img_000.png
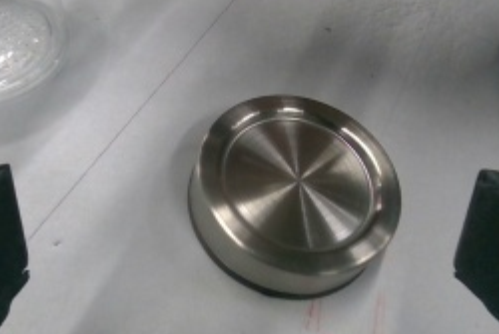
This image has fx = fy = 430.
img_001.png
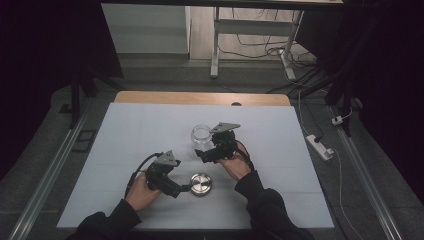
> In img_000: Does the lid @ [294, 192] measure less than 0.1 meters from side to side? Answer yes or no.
Yes.
